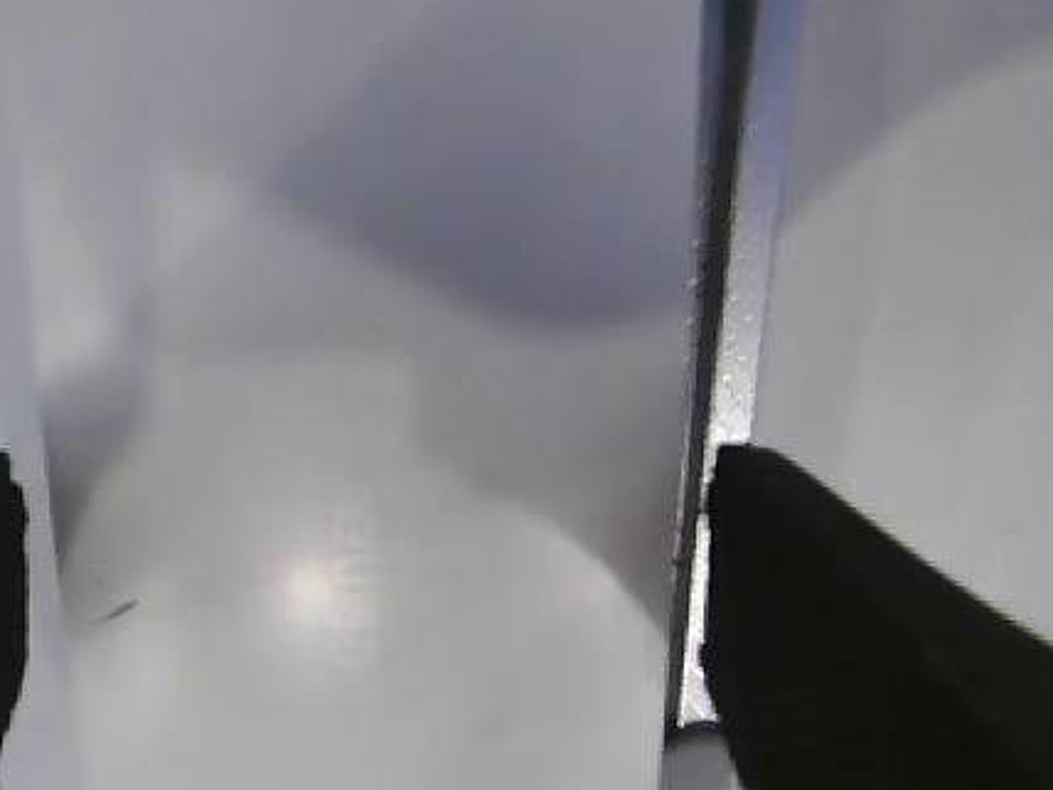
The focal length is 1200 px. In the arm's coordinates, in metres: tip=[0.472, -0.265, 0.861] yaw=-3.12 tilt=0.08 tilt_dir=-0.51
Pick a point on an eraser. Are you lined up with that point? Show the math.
Eraser: pixel (353, 345)
Going straight down, the gripper lands at: (359, 505)
Offset right in the image: about -0.001 m
Offset up in the image: about 0.017 m
Image right, in the arm's axes = (cos(yaw), sin(yaw)) = (cos(-3.12), sin(-3.12)) = (-1.000, -0.022)
Image up, in the arm's axes = (-sin(yaw), cos(yaw)) = (0.022, -1.000)
Move = offset right * image right + offset up * image up = -0.001 * (-1.000, -0.022) + 0.017 * (0.022, -1.000) = (0.001, -0.017) m
Target = tip + move = (0.472, -0.265) + (0.001, -0.017) = (0.473, -0.282) m
Distance to move = sqrt(0.001^2 + (-0.017)^2) = 0.017 m
Lined up (within 0.02 m)? 0.017 < 0.02, so yes
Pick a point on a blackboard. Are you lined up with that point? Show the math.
Blackboard: pixel (365, 294)
Going straight down, the gripper lands at: (359, 505)
Offset right in the image: about 0.000 m
Offset up in the image: about 0.023 m
Image right, in the arm's axes = (cos(yaw), sin(yaw)) = (cos(-3.12), sin(-3.12)) = (-1.000, -0.022)
Image up, in the arm's axes = (-sin(yaw), cos(yaw)) = (0.022, -1.000)
Move = offset right * image right + offset up * image up = 0.000 * (-1.000, -0.022) + 0.023 * (0.022, -1.000) = (0.001, -0.023) m
Target = tip + move = (0.472, -0.265) + (0.001, -0.023) = (0.473, -0.288) m
Distance to move = sqrt(0.001^2 + (-0.023)^2) = 0.023 m
Lined up (within 0.02 m)? 0.023 >= 0.02, so no
